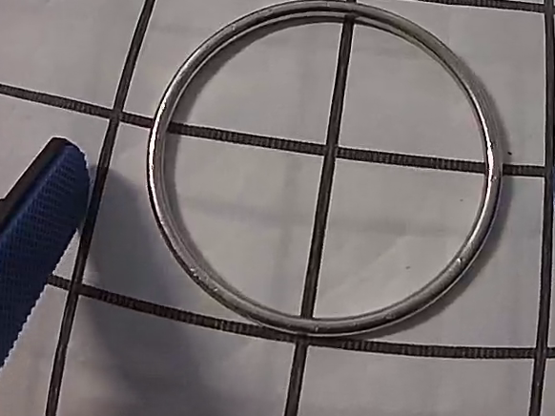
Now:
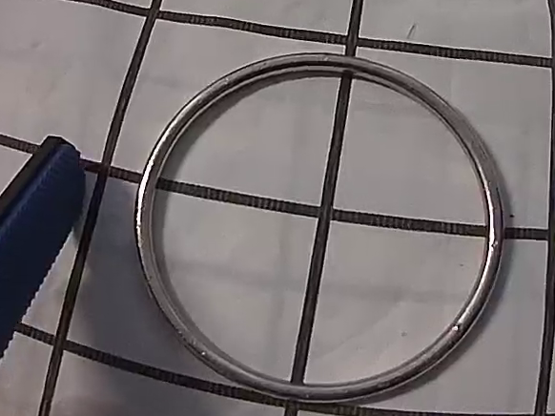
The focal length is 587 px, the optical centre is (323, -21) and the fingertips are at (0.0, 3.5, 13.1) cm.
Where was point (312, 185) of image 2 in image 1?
[317, 123]
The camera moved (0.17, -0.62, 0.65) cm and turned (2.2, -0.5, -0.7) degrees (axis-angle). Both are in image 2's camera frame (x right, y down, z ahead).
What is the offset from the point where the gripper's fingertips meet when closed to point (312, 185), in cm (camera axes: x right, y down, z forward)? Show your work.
Match in image 1: (317, 123)
Lens distortion: too large to triangulate
Depth by eye: about 11.2 cm
Right of the camera: about -0.2 cm
Down from the camera: about 4.1 cm
Offset = (right, down, depth) - fingertips = (-0.2, 4.1, 11.2) - (0.0, 3.5, 13.1) = (-0.2, 0.6, -1.9) cm
Would closing now pinch that exact spot? yes
